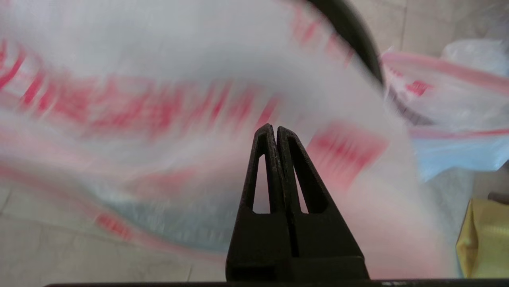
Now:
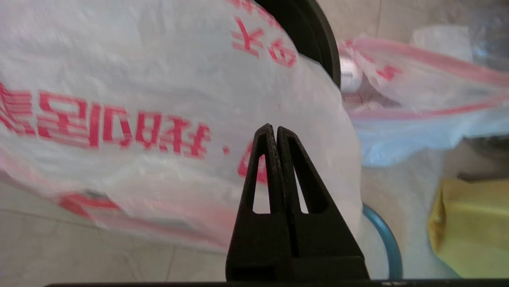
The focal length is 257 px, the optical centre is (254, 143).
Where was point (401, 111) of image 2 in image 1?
[438, 129]
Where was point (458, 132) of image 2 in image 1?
[503, 154]
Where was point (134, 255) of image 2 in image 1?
[150, 271]
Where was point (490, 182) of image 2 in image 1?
out of view
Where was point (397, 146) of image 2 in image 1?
[428, 164]
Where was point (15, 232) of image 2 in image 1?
[32, 243]
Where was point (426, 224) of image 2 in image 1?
[455, 247]
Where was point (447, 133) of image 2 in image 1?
[489, 154]
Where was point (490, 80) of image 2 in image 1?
out of view
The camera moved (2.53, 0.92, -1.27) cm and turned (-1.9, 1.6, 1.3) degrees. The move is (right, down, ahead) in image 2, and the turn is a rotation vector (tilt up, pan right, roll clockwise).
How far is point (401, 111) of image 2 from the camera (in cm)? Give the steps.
Same point in image 1: (438, 129)
Lens distortion: small
With the camera's turn undone = (438, 129) rotated by (1.9, -1.6, -1.3) degrees = (427, 117)
Parallax in x = 427 − 401 = 26 px
Pixels from centre = 427 − 254 = 173 px
Depth = (focal length × move right − pixels from centre × move ahead) / parallax = (257 × 2.53 − 173 × (-1.27)) / 26 = (650.21 − (-219.71)) / 26 = 869.92 / 26 = 33.5 cm
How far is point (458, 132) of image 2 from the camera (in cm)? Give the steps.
Same point in image 1: (503, 154)
Lens distortion: small
With the camera's turn undone = (503, 154) rotated by (1.9, -1.6, -1.3) degrees = (489, 140)
Parallax in x = 489 − 458 = 31 px
Pixels from centre = 489 − 254 = 235 px
Depth = (focal length × move right − pixels from centre × move ahead) / parallax = (257 × 2.53 − 235 × (-1.27)) / 31 = (650.21 − (-298.45)) / 31 = 948.66 / 31 = 30.6 cm
